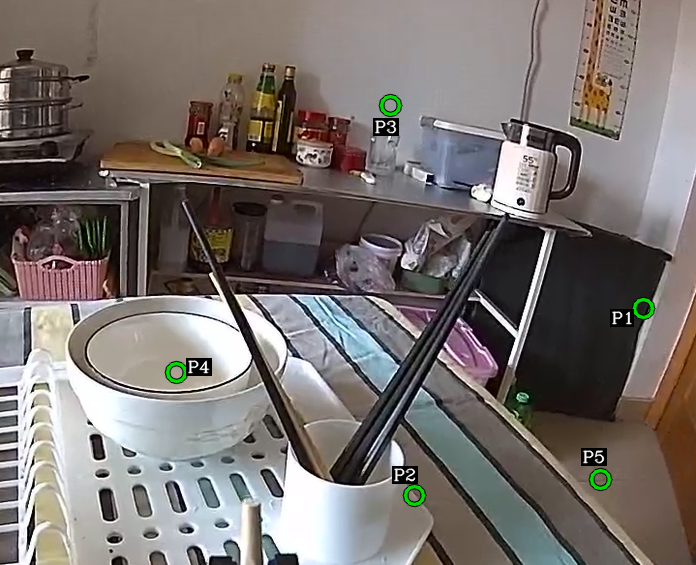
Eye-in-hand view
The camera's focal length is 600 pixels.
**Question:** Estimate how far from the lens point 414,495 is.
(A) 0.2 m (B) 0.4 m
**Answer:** B

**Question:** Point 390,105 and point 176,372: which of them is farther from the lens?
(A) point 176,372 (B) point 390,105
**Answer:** B

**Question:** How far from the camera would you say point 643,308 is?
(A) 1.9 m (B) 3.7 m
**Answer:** A

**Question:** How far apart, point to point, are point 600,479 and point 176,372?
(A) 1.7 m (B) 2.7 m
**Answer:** A

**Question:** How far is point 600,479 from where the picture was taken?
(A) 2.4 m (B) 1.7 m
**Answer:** B

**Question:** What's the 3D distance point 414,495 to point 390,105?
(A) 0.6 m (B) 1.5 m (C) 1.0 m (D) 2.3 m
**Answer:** B

